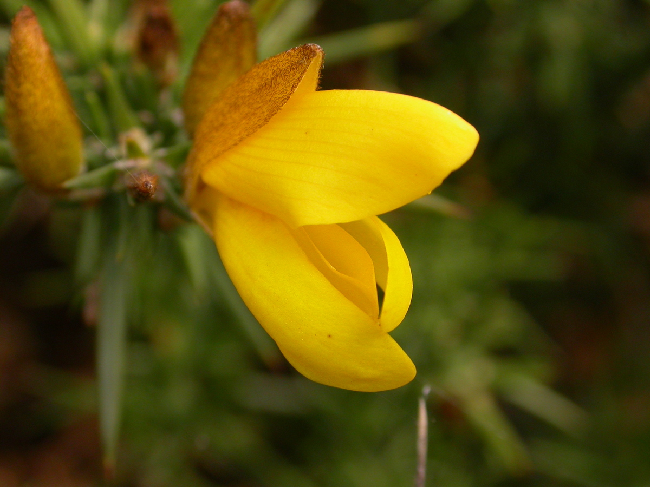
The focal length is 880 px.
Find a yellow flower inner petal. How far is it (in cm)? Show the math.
Location: (305, 304)
Opposite edges: (215, 206), (384, 389)
Size in the image = √((384 - 215)² + (389 - 206)²) = 249 px
Physical size ≈ 1.3 cm
Distance from the camera = focal length × physical size / size in the image = 880 × 1.3 / 249 = 4.6 cm
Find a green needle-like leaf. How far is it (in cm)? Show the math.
Location: (112, 348)
Opposite edges: (108, 474), (120, 225)
Size in the image = √((120 - 108)² + (474 - 225)²) = 249 px
Physical size ≈ 1.6 cm
Distance from the camera = focal length × physical size / size in the image = 880 × 1.6 / 249 = 5.7 cm
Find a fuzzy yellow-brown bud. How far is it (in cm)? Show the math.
Location: (39, 109)
Opposite edges: (21, 9), (55, 191)
Size in the image = √((55 - 21)² + (191 - 9)²) = 185 px
Physical size ≈ 1.0 cm
Distance from the camera = focal length × physical size / size in the image = 880 × 1.0 / 185 = 4.8 cm
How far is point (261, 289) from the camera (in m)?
0.046
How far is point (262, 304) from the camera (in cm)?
4.6
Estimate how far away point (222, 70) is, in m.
0.053
